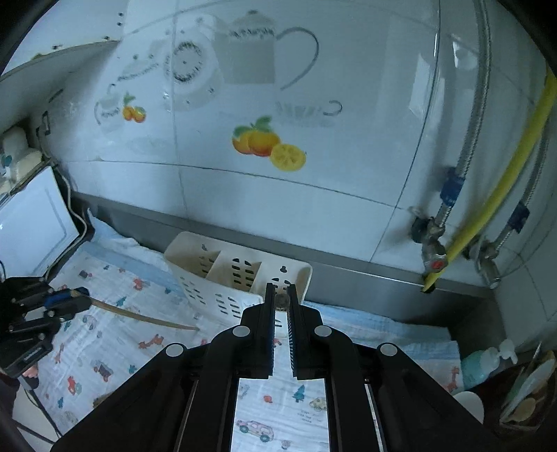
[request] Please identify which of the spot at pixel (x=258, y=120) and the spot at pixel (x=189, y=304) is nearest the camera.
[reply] The spot at pixel (x=258, y=120).
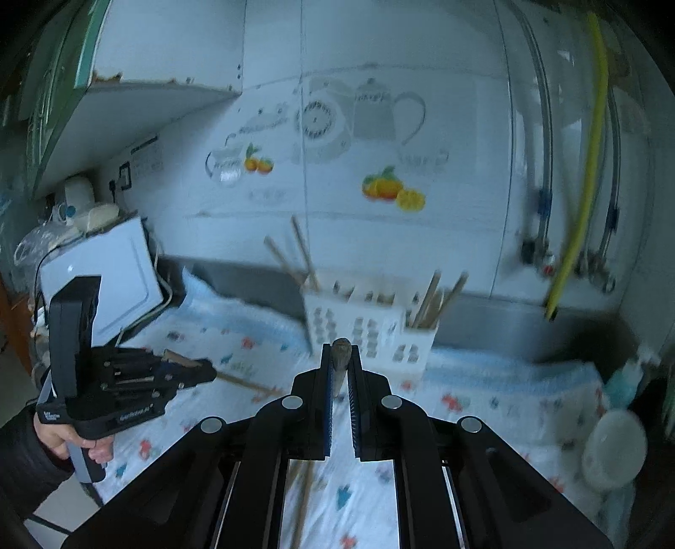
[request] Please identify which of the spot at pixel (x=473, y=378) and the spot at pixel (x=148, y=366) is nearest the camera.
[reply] The spot at pixel (x=148, y=366).
